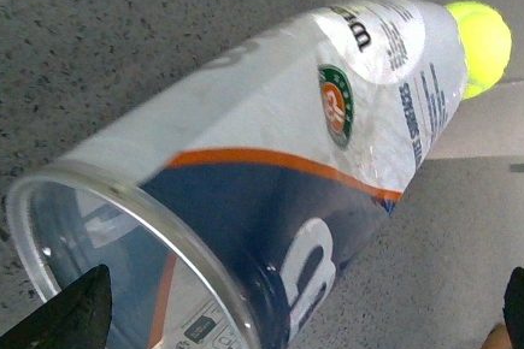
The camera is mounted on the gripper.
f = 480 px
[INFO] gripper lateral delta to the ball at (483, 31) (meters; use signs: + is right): 0.14
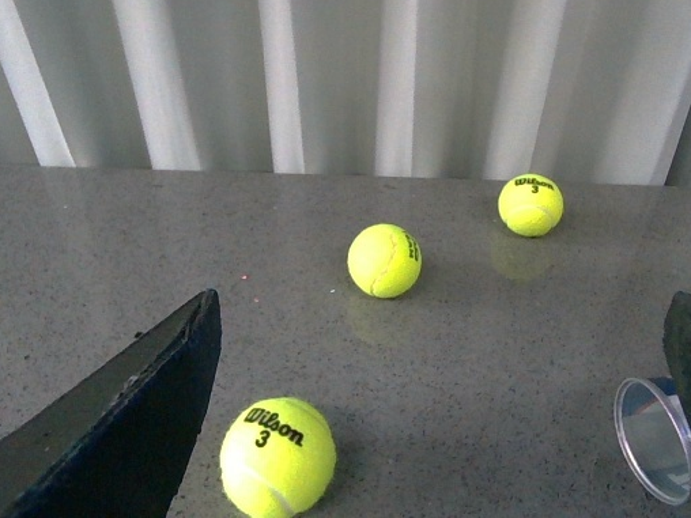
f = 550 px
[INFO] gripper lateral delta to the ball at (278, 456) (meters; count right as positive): -0.07
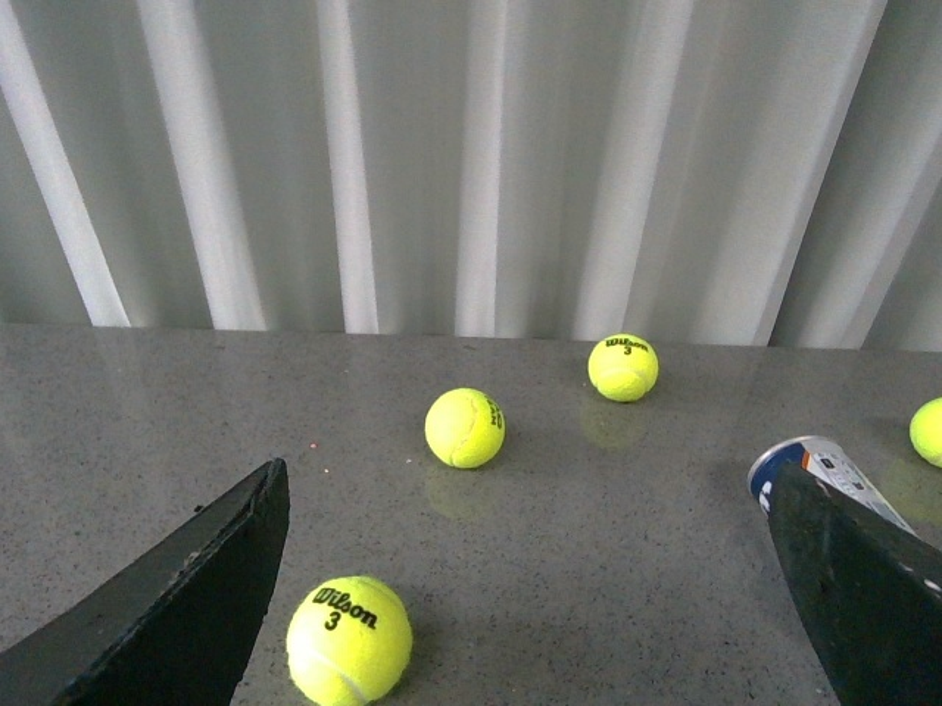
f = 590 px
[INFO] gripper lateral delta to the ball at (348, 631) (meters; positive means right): -0.07
